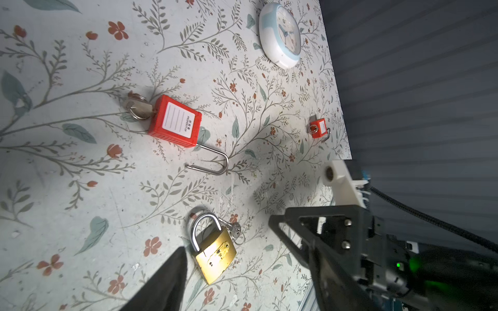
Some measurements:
What's the left-right separation from the fingertips to the brass padlock seen at (216, 253)? 1.4 inches to the left
Ignoring left-right and up-down, how far ahead of the fingers along the approach axis is the brass padlock seen at (216, 253)? 2.9 inches
